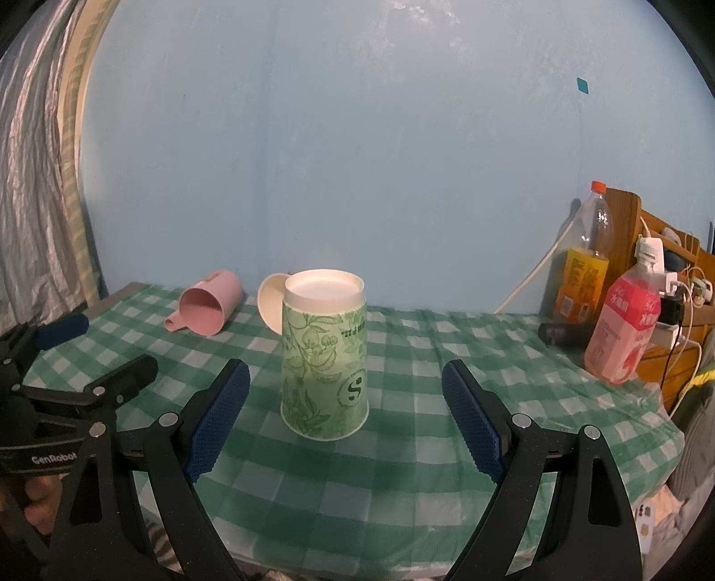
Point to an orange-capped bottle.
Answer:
(585, 264)

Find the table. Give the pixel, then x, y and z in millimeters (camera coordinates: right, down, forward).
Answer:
[403,471], at (39, 146, 188)

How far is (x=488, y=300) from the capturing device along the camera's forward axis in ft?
1.499

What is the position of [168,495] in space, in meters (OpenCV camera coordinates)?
(-0.042, 0.047, 0.038)

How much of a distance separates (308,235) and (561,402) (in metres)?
0.438

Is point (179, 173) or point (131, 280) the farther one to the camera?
point (131, 280)

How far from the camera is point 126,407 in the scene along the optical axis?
195 mm

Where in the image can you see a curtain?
(34, 179)

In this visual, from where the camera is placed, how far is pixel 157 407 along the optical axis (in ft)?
0.692

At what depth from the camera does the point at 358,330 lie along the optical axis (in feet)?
0.645

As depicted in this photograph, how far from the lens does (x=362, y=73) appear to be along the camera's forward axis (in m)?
0.329

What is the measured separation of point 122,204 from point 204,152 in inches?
10.17

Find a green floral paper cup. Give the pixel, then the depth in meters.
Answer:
[325,358], 0.188 meters

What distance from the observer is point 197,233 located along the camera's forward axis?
44.4 cm

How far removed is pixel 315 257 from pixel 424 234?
180 mm

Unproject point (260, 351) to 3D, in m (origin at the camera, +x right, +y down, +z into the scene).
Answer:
(-0.122, 0.077, 0.329)

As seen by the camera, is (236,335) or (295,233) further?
(295,233)

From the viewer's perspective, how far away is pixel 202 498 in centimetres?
13.9

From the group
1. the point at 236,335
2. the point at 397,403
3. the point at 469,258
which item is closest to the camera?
the point at 397,403

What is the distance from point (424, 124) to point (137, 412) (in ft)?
1.718

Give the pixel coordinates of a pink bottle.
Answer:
(625, 322)

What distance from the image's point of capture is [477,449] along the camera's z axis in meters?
0.072
